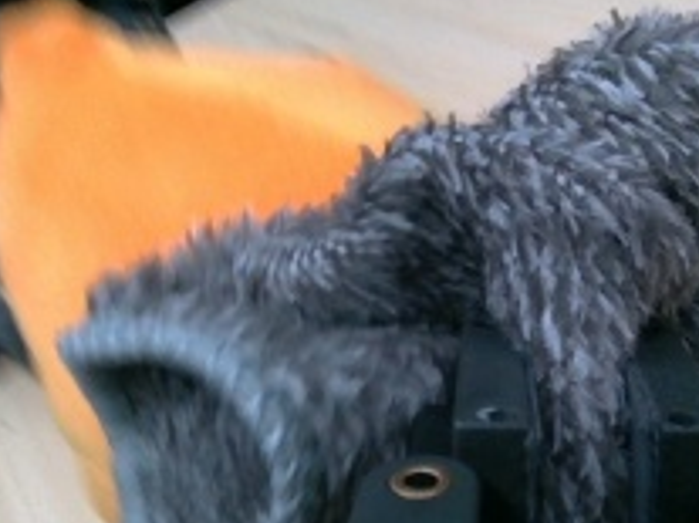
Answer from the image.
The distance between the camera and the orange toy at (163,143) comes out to 14 cm.
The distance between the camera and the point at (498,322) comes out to 9 cm.
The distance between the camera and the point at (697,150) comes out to 9 cm.
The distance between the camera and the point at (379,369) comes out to 9 cm.
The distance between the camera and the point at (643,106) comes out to 9 cm.
